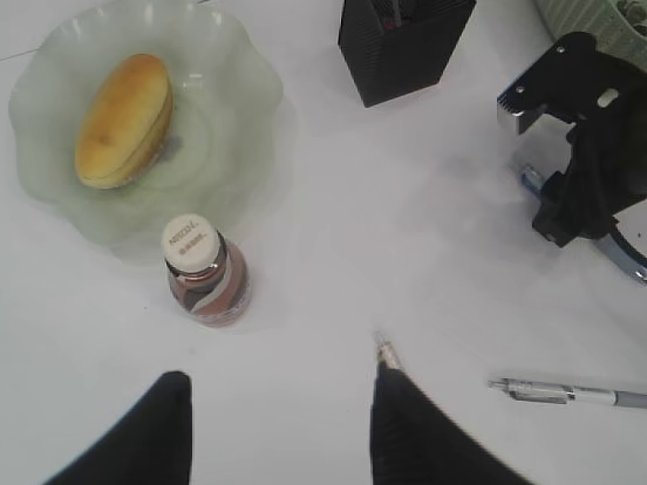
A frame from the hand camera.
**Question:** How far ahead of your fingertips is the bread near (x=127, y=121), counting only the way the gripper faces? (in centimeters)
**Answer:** It's 35.6 cm.

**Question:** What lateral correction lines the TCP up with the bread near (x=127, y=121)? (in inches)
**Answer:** Estimate: 4.6 in to the left.

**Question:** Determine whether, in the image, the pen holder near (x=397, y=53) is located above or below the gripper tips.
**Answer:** In the image, the pen holder near (x=397, y=53) is above the gripper tips.

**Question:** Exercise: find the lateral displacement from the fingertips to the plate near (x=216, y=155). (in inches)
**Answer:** From here, 2.2 in to the left.

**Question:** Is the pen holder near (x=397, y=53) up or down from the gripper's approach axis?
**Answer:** Go up.

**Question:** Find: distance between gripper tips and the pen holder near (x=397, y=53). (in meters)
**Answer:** Looks like 0.393 m.

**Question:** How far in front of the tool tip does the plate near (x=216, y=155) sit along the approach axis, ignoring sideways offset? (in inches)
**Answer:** Roughly 16.0 in.

